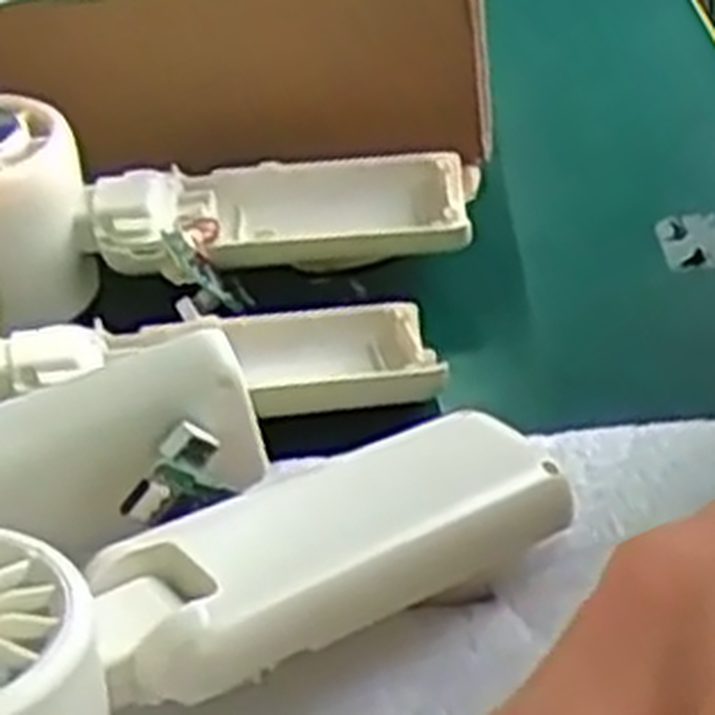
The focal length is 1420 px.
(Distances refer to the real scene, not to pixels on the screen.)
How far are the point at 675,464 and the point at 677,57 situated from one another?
25.8 cm

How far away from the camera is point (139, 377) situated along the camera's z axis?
30.7cm

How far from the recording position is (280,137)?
42.8 cm

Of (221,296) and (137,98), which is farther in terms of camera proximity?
(137,98)

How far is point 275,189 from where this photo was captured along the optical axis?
0.442m

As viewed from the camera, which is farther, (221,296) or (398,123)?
(398,123)

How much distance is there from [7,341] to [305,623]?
129 mm

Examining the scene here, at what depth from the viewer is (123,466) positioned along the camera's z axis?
30.3 centimetres

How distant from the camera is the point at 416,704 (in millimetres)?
285

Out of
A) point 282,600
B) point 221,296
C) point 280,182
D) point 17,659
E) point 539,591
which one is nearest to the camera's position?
point 17,659

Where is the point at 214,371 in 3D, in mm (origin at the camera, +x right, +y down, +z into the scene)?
(-30, 3, 307)

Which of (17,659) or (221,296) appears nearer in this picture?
(17,659)

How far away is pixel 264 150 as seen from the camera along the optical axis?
43.2 cm

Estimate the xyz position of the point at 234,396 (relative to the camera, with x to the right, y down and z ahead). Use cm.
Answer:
(-2.6, 0.8, 30.8)

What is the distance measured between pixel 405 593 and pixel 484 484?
0.131ft

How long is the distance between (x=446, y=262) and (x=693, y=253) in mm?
74

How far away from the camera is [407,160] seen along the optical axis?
1.421 feet

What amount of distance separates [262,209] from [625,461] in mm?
161

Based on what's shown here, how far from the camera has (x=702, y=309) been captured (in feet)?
1.341

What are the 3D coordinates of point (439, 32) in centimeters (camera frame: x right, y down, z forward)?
(2.6, -10.1, 44.9)

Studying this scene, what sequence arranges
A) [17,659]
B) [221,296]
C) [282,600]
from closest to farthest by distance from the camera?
1. [17,659]
2. [282,600]
3. [221,296]

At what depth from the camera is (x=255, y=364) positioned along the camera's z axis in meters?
0.383
